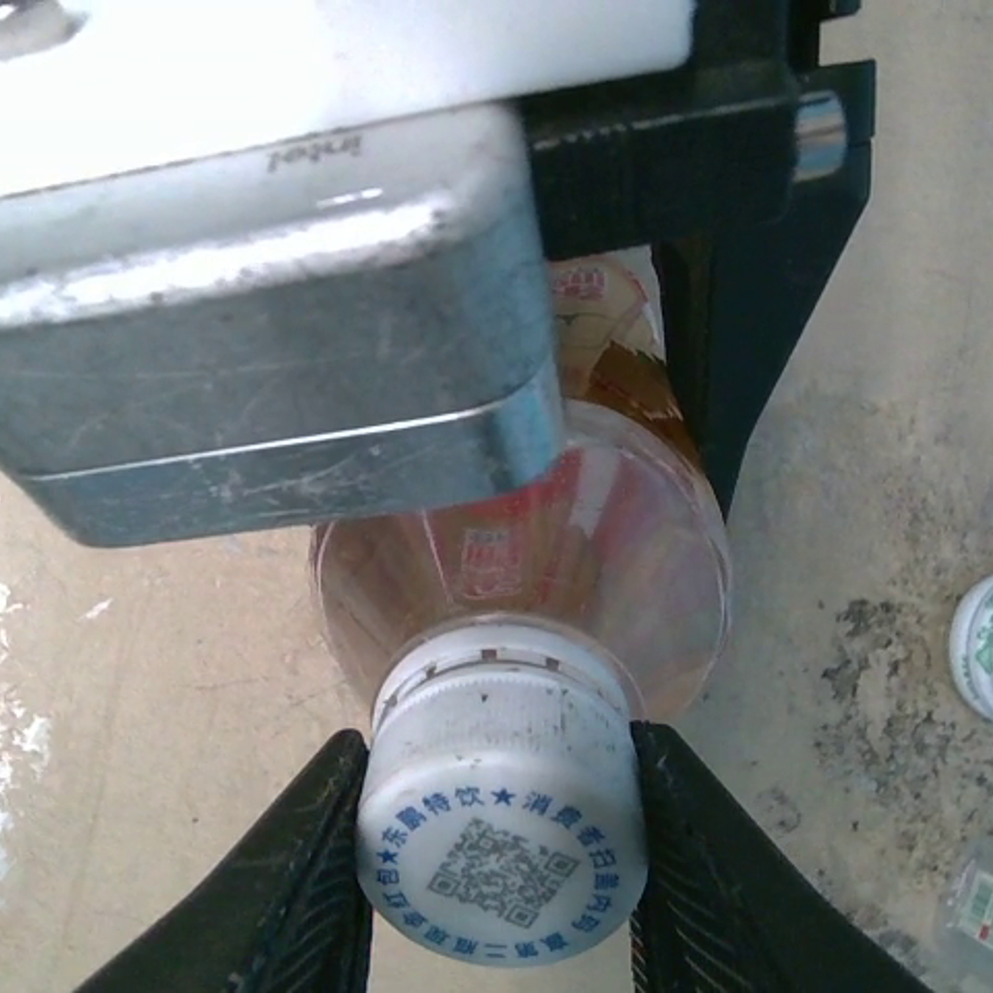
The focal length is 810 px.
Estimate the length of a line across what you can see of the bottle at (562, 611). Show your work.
True size ≈ 5.9 cm
Edges: (332, 646), (727, 586)
Size in the image = √((727 - 332)² + (646 - 586)²) = 400 px
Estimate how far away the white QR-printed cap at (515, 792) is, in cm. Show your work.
True size ≈ 2.6 cm
Edges: (363, 792), (638, 792)
Size in the image = 638 - 363 = 275 px
Depth = focal length · true size / size in the image = 810 · 2.6 / 275 = 7.7 cm
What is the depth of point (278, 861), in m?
0.063
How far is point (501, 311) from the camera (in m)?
0.047
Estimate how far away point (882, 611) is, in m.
0.348
